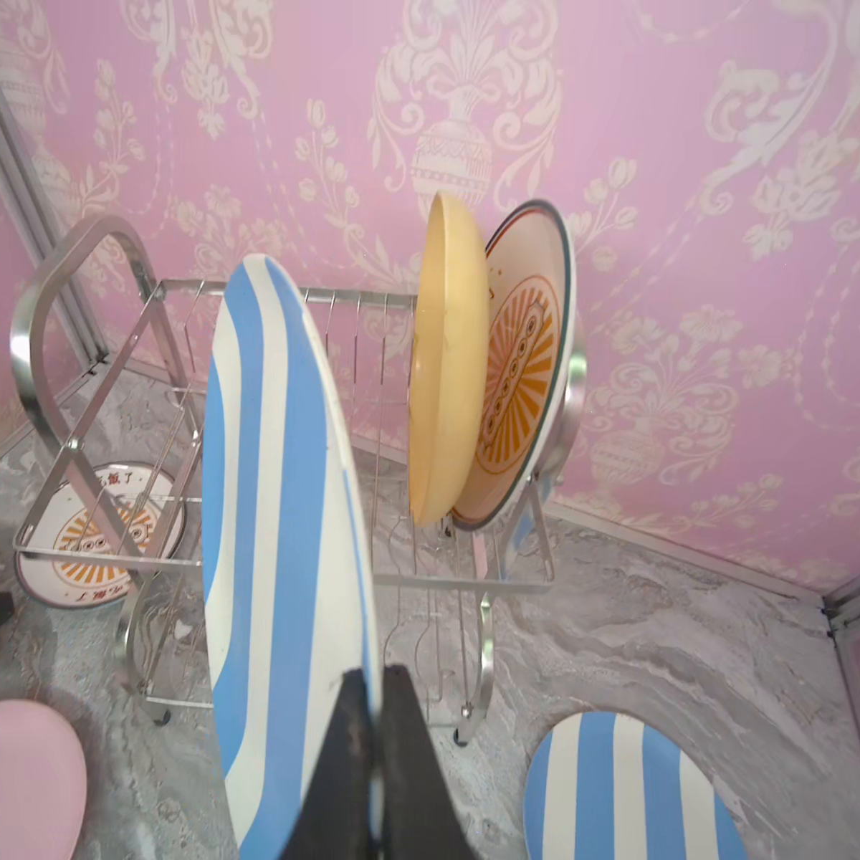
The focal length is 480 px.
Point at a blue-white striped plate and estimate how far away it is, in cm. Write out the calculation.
Pixel: (623, 798)
Edge pixels: (527, 785), (712, 785)
Size in pixels = 712 − 527 = 185 px
Real size ≈ 18.5 cm
Distance = focal length × real size ÷ size in pixels = 480 × 18.5 ÷ 185 = 48.0 cm
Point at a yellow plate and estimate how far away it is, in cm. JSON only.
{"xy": [451, 302], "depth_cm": 22.5}
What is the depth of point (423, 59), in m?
0.42
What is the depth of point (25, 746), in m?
0.47
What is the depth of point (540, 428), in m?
0.23
